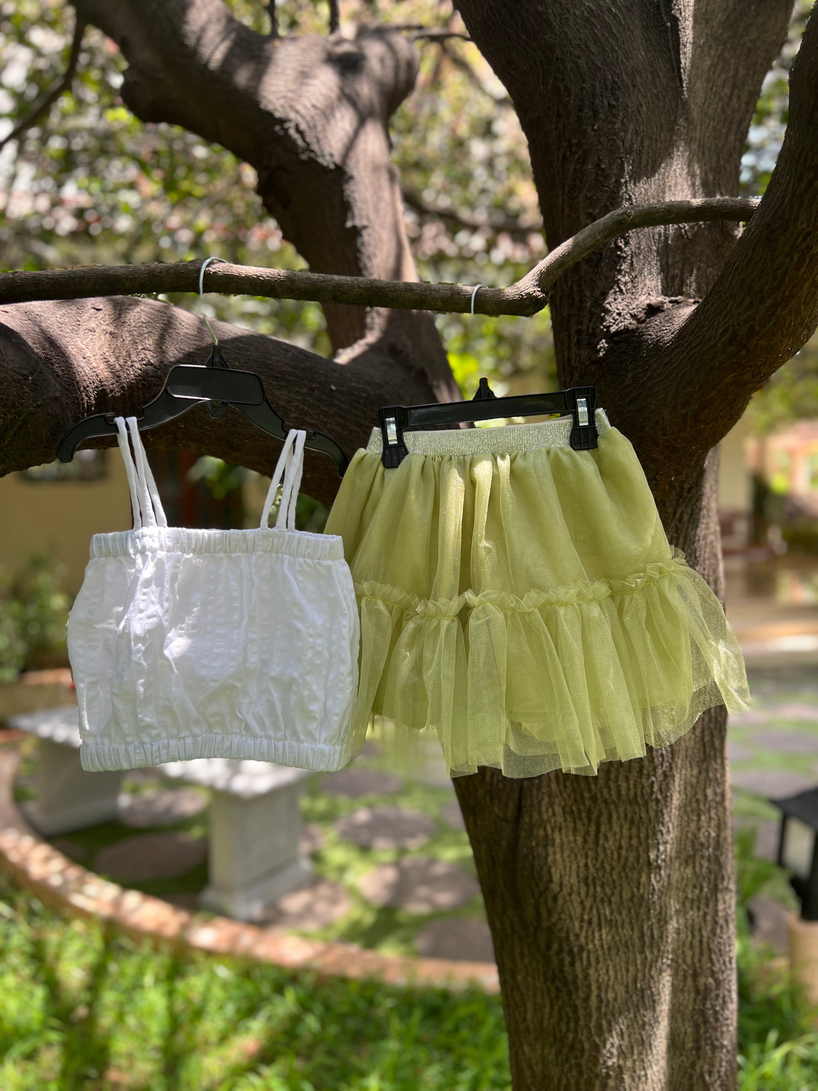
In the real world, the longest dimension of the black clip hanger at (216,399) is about 26.7 cm.
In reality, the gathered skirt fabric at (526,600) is 44.3 cm wide.
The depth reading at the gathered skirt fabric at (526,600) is 107.9 cm.
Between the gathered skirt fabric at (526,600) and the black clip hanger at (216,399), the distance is 37.0 cm.
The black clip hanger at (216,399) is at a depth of 112.9 cm.
